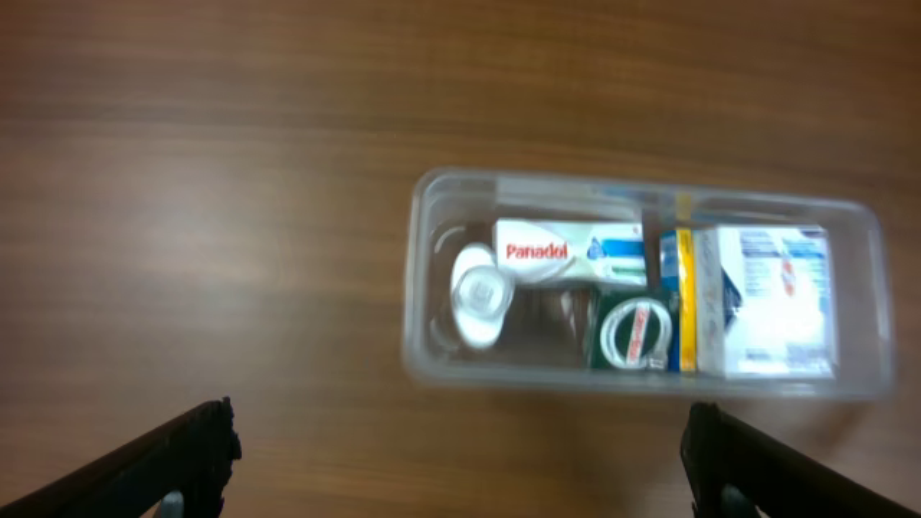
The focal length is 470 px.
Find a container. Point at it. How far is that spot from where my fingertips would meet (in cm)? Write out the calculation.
Where the fingertips would meet: pixel (457, 425), depth ≈ 9.5 cm
Container: pixel (418, 274), depth ≈ 38.4 cm
Forward = object depth - fingertip depth = 38.4 - 9.5 = 28.9 cm
Right of the fingertips ≈ -3.5 cm
Down from the fingertips ≈ -2.3 cm
Straight-line distance = sqrt(forward^2 + right^2 + down^2) = sqrt(28.9^2 + (-3.5)^2 + (-2.3)^2) = 29.2 cm
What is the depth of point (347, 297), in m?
0.38
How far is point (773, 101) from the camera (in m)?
0.44
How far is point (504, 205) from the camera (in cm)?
40.0
